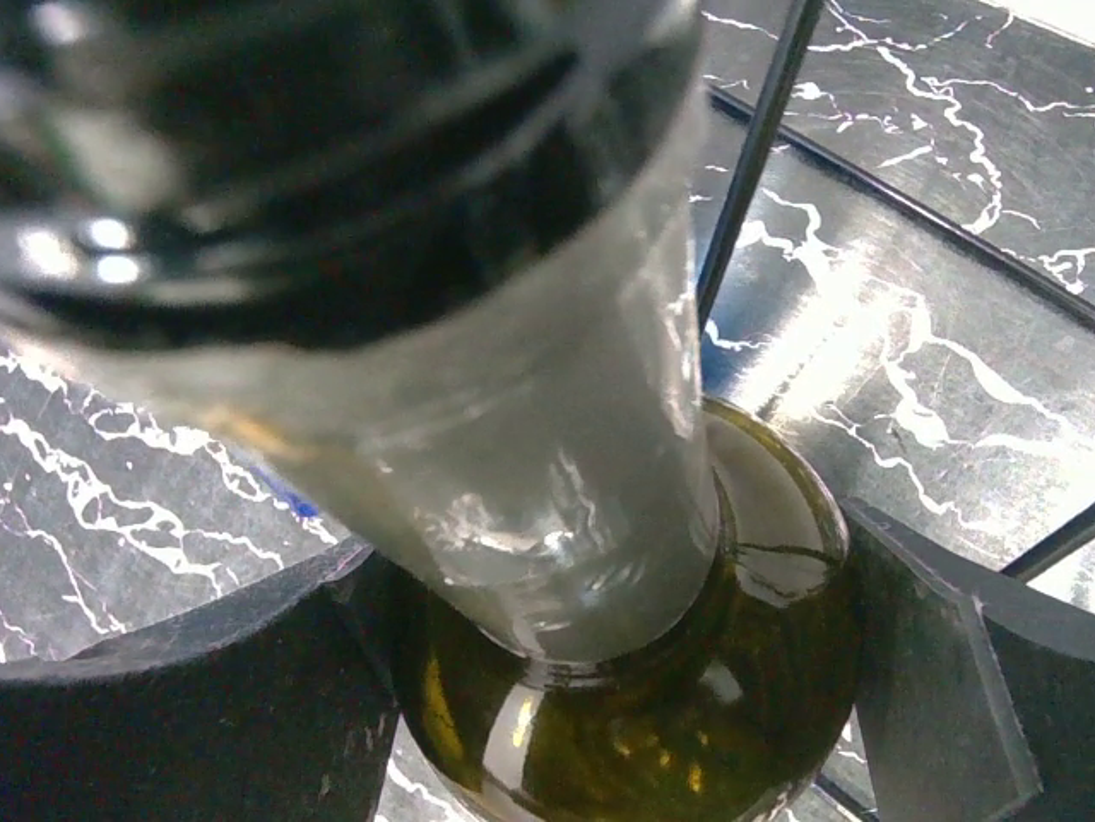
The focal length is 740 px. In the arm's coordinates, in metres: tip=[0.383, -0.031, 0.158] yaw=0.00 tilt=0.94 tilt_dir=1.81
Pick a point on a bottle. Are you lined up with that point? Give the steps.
Bottle: at (447, 381)
Where the gripper would land, going straight down: (738, 472)
Gap right in the picture ≈ 0.022 m (measured in the arm's xy plane; from this camera angle, the point appears left of the landing spot)
Gap up in the picture ≈ 0.018 m
Picture right, in the arm's axes = (cos(yaw), sin(yaw)) = (cos(0.00), sin(0.00)) = (1.000, 0.000)
Picture up, in the arm's axes = (-sin(yaw), cos(yaw)) = (0.000, 1.000)
Move = gap right × picture right + gap up × picture up = 0.022 × (1.000, 0.000) + 0.018 × (0.000, 1.000) = (0.022, 0.018) m
New position = tip + move = (0.383, -0.031) + (0.022, 0.018) = (0.405, -0.013) m
Distance to move = √(0.022² + 0.018²) = 0.028 m
Lined up (within 0.02 m)? 0.028 ≥ 0.02, so no
